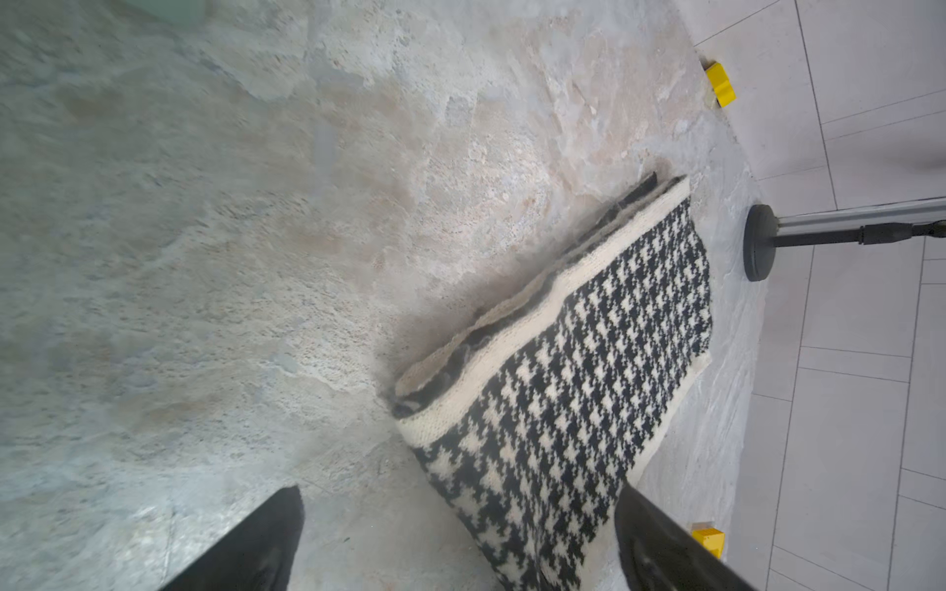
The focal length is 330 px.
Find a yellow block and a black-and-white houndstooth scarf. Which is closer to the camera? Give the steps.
Yellow block: at (724, 91), depth ≈ 39.5 cm
Black-and-white houndstooth scarf: at (533, 413), depth ≈ 21.3 cm
Depths: 21.3 < 39.5
Closer to the camera: black-and-white houndstooth scarf
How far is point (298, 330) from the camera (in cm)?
14.3
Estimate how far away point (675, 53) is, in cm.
32.9
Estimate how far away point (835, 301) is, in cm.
61.7
